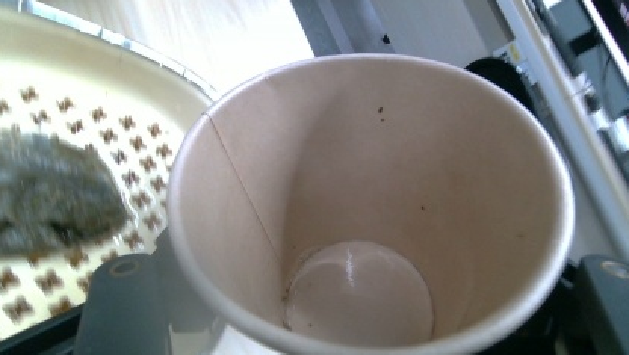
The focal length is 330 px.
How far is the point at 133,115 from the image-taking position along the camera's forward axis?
6.41 inches

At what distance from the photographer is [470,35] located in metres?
1.311

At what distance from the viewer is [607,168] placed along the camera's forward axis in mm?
1174

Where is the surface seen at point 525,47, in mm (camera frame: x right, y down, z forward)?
(796, -491, 1228)

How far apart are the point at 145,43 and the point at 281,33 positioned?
0.575 feet

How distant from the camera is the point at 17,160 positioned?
12.8 cm

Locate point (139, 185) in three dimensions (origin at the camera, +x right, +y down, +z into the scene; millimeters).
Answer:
(-82, 4, 154)

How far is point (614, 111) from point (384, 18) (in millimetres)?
1074

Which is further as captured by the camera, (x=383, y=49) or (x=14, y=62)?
(x=383, y=49)

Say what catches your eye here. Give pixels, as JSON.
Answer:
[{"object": "cup", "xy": [374, 195]}]

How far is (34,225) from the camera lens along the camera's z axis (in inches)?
4.91

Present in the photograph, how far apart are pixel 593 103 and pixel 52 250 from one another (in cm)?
176.1

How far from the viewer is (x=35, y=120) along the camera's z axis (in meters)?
0.137

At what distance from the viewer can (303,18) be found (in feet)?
5.166

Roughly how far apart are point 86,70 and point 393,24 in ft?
5.275

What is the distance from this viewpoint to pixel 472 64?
0.795 metres

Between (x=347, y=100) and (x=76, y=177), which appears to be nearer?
(x=347, y=100)
